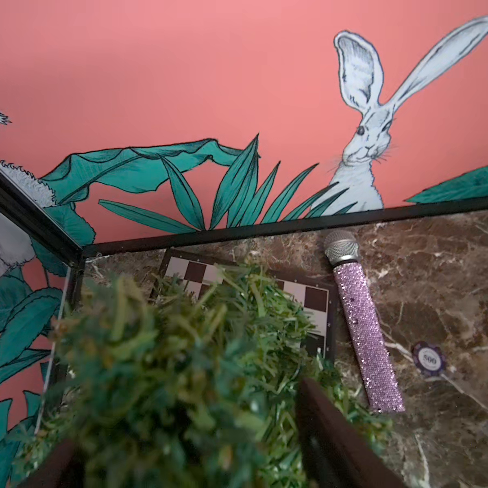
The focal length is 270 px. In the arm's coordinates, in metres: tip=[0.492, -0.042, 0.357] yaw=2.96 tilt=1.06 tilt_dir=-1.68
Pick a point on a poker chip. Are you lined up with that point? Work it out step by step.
Poker chip: at (428, 358)
Going straight down, the gripper lands at: (240, 420)
Gap right in the picture ≈ 0.263 m
Gap up in the picture ≈ 0.064 m
Picture right, in the arm's axes = (cos(yaw), sin(yaw)) = (cos(2.96), sin(2.96)) = (-0.984, 0.181)
Picture up, in the arm's axes = (-sin(yaw), cos(yaw)) = (-0.181, -0.984)
Move = gap right · picture right + gap up · picture up = 0.263 · (-0.984, 0.181) + 0.064 · (-0.181, -0.984) = (-0.270, -0.015) m
Target = tip + move = (0.492, -0.042) + (-0.270, -0.015) = (0.222, -0.057) m
Distance to move = √((-0.270)² + (-0.015)²) = 0.270 m
Lined up (within 0.02 m)? 0.270 ≥ 0.02, so no
